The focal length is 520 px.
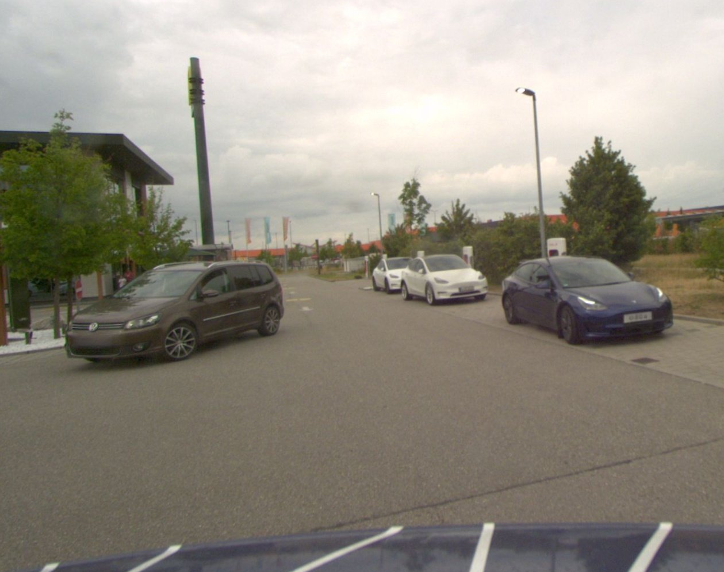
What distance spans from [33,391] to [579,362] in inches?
316

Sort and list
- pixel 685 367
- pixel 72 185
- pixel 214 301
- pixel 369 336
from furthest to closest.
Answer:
pixel 72 185 > pixel 369 336 > pixel 214 301 > pixel 685 367

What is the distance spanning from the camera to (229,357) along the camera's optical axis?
1062 centimetres

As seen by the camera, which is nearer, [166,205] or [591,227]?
[591,227]

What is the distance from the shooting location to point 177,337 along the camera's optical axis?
9.71 meters

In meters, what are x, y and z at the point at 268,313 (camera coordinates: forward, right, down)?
(12.31, -1.83, 0.59)

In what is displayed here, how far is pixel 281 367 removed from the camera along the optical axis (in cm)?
918

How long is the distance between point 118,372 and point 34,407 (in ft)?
6.45

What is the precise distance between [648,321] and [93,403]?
7821 mm

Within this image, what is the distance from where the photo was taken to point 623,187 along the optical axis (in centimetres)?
1863

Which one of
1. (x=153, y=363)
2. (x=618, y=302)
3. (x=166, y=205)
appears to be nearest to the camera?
(x=618, y=302)

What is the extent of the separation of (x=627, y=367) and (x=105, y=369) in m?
8.69

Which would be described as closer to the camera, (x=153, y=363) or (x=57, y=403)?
(x=57, y=403)

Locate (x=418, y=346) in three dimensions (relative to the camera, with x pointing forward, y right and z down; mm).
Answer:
(10044, 1179, 1158)

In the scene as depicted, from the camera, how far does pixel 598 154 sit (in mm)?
19113

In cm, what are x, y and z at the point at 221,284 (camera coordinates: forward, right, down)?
(1112, -250, -6)

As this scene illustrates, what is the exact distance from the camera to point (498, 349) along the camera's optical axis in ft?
29.1

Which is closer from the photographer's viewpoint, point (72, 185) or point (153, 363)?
point (153, 363)

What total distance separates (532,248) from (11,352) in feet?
52.0

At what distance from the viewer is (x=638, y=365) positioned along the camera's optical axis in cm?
682

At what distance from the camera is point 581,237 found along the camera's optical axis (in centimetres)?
1637

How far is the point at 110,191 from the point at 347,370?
33.9ft

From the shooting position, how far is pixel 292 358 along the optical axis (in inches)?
391
